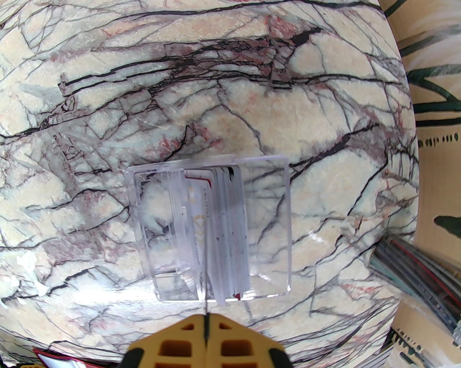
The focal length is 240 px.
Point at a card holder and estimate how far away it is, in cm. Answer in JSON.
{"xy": [211, 220], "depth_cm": 14.2}
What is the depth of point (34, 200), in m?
0.195
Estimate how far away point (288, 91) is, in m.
0.205
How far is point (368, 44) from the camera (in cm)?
20.5
